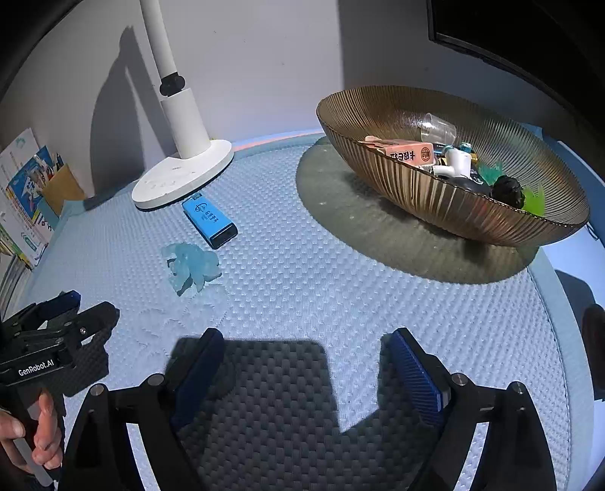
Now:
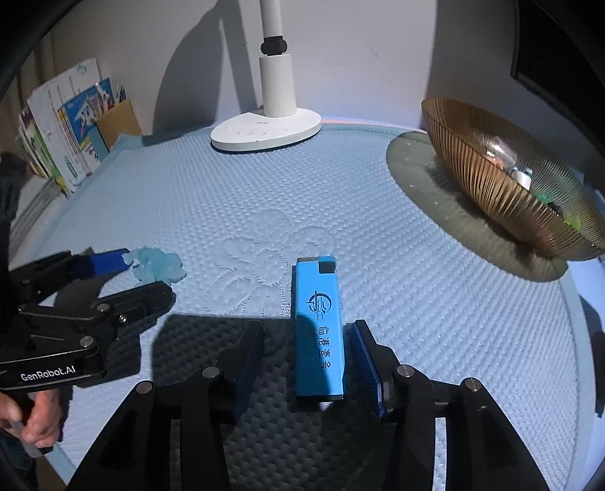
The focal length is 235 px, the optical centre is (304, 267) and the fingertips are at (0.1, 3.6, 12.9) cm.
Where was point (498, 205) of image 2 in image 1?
[418, 207]
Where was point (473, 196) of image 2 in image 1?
[393, 200]
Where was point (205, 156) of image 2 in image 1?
[131, 215]
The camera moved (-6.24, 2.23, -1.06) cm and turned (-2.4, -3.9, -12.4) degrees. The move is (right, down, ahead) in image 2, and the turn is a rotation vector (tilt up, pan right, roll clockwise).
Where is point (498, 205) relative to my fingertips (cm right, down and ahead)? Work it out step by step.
Same point in image 1: (418, 207)
Lens distortion: too large to triangulate
Estimated depth ~ 12.7 cm
Right of the camera ~ 14.6 cm
Down from the camera ~ -4.6 cm
Offset = (right, down, depth) - fingertips = (14.6, -4.6, 12.7) - (0.1, 3.6, 12.9) = (14.5, -8.2, -0.2) cm
Would closing now pinch that exact spot? no
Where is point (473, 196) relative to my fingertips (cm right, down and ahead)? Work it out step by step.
Same point in image 1: (393, 200)
Lens distortion: too large to triangulate
Estimated depth ~ 15.3 cm
Right of the camera ~ 14.3 cm
Down from the camera ~ -6.0 cm
Offset = (right, down, depth) - fingertips = (14.3, -6.0, 15.3) - (0.1, 3.6, 12.9) = (14.2, -9.6, 2.4) cm
Would closing now pinch that exact spot? no
